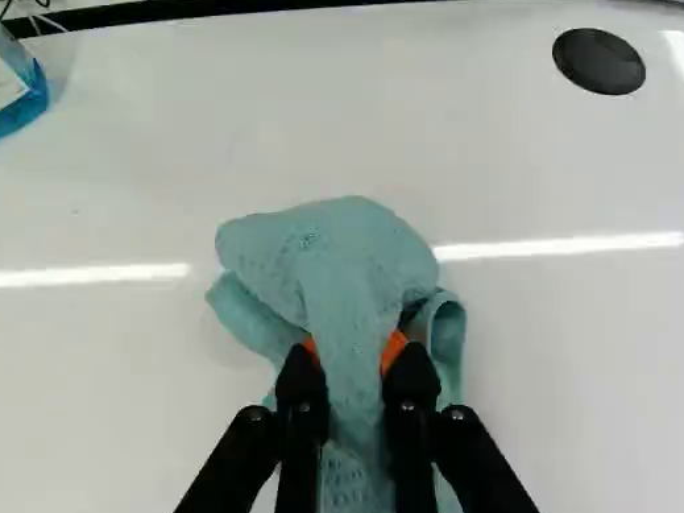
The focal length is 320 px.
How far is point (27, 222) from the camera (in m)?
0.242
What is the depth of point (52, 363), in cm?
20.8
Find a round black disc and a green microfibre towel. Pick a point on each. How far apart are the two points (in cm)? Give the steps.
Round black disc: pixel (597, 61), depth ≈ 29.4 cm
Green microfibre towel: pixel (334, 269), depth ≈ 12.3 cm
Gap in the image plane ≈ 31.6 cm
Depth gap = 29.4 - 12.3 = 17.1 cm
Distance = √(gap in the image plane² + depth gap²) = √(31.6² + 17.1²) = 35.9 cm
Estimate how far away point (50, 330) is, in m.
0.215
